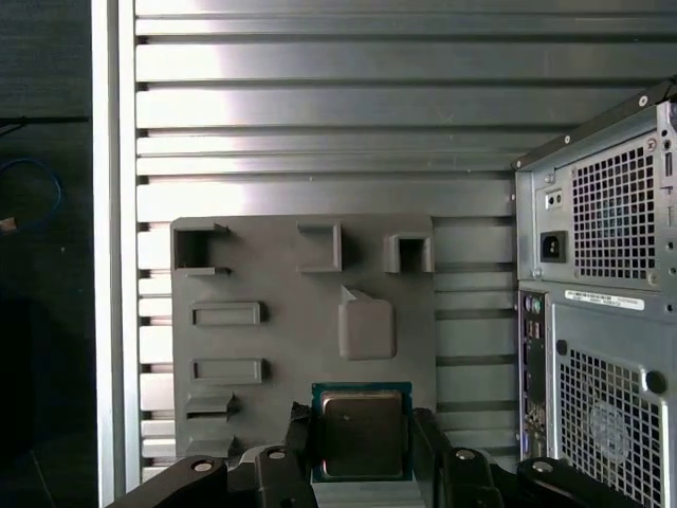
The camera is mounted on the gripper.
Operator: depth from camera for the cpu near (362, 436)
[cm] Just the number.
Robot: 15.0
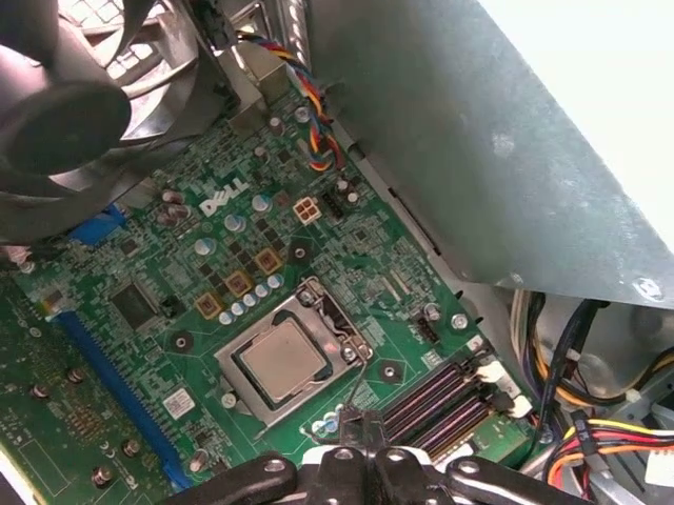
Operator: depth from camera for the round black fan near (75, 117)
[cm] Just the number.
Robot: 11.0
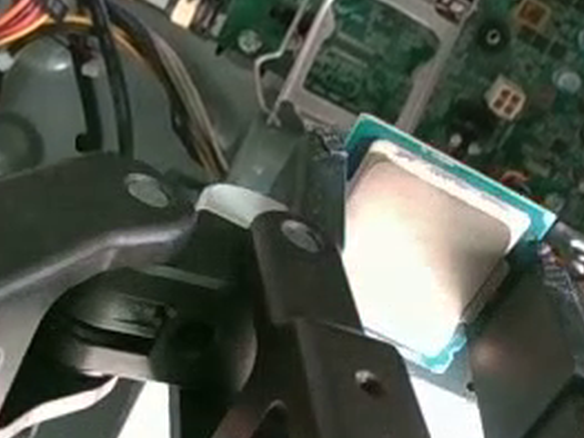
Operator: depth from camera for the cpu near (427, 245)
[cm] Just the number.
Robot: 14.9
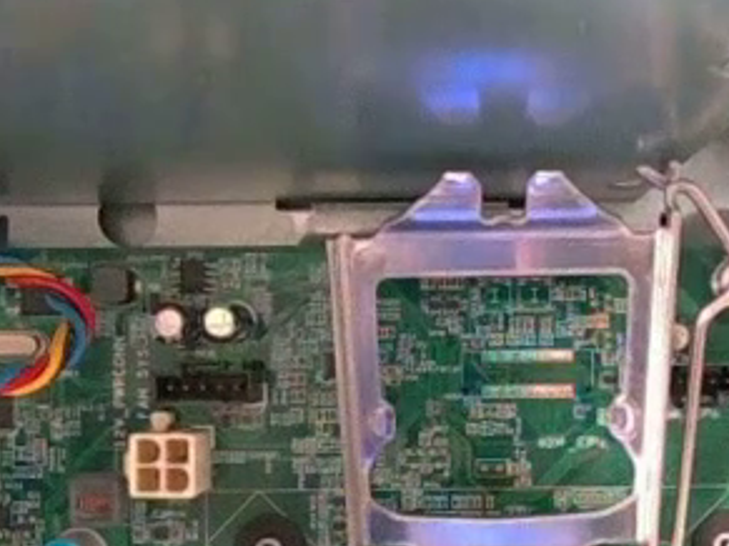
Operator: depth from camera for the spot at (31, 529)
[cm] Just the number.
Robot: 16.3
